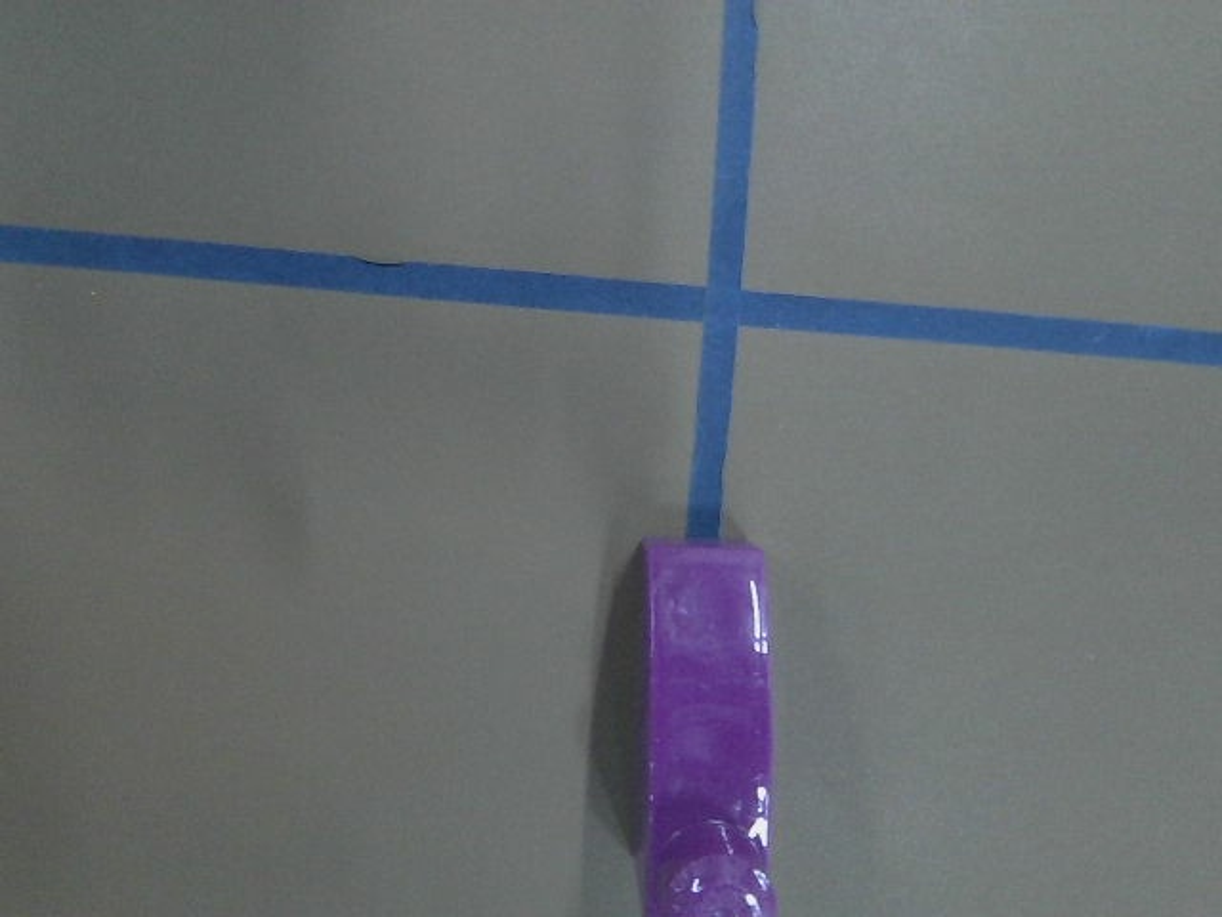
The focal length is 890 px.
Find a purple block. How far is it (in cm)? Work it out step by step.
Location: (711, 698)
Opposite edges: (648, 728), (770, 728)
Size in the image = 770 - 648 = 122 px
Actual size ≈ 3.1 cm
Distance from the camera = focal length * actual size / size in the image = 890 * 3.1 / 122 = 22.6 cm
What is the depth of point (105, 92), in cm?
24.1
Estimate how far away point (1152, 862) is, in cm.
26.5
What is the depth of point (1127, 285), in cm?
25.6
